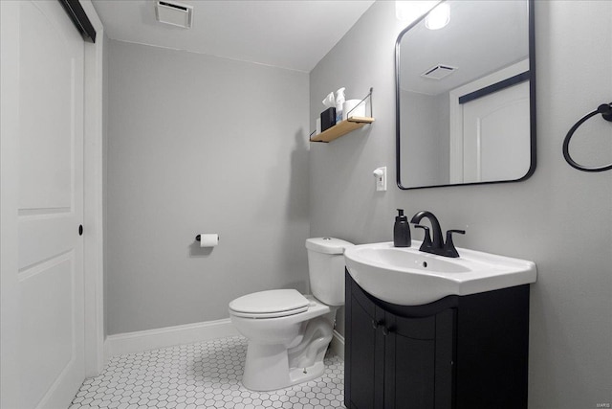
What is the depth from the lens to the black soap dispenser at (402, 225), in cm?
131.2
